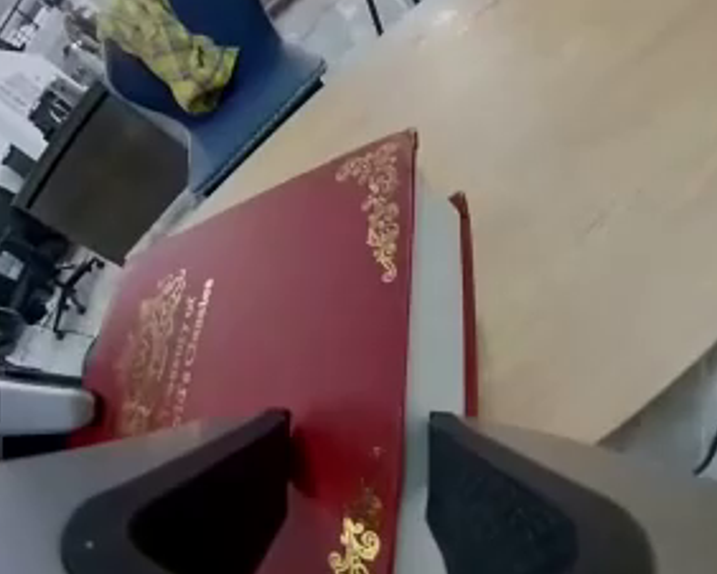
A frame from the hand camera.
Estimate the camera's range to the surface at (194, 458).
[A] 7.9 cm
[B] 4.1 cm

[A]

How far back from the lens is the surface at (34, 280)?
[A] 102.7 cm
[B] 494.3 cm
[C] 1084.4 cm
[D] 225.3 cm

[D]

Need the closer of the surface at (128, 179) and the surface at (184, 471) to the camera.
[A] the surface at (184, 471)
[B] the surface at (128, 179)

[A]

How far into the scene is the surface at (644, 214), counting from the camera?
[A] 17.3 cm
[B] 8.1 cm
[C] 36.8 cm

[A]

